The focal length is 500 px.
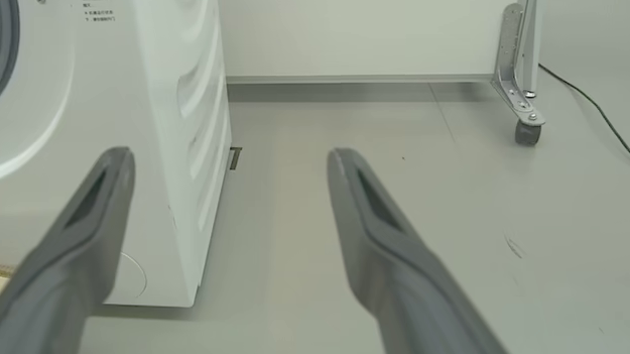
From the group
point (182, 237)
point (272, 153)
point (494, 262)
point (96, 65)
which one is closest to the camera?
point (96, 65)

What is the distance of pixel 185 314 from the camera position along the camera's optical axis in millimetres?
686

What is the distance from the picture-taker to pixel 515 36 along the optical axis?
1123mm

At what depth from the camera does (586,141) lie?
1105mm

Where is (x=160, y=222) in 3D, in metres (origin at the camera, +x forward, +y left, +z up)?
(0.574, 0.182, -0.055)

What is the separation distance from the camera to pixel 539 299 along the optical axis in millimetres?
757

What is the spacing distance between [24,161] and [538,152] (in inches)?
36.55

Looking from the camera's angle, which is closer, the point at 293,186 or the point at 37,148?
the point at 37,148

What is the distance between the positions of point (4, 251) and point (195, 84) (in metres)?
0.33

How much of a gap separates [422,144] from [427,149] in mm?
19

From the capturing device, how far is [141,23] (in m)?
0.44

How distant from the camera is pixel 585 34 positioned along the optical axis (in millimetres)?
1583

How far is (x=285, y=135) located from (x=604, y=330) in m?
0.64

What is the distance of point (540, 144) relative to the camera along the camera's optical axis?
1091mm

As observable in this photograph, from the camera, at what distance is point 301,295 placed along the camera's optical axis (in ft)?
2.40

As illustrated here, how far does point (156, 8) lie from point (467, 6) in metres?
0.77

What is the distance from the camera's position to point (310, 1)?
1.04 m

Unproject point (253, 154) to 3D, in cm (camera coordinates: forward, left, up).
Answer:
(102.9, 12.7, 4.6)

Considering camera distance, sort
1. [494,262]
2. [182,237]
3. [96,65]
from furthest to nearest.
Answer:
[494,262]
[182,237]
[96,65]

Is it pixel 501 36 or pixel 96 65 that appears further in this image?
pixel 501 36

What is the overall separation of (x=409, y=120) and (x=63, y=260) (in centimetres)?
112.0

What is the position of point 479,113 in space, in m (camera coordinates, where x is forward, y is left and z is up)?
(1.197, -0.354, 0.142)

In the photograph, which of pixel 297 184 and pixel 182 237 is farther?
pixel 297 184
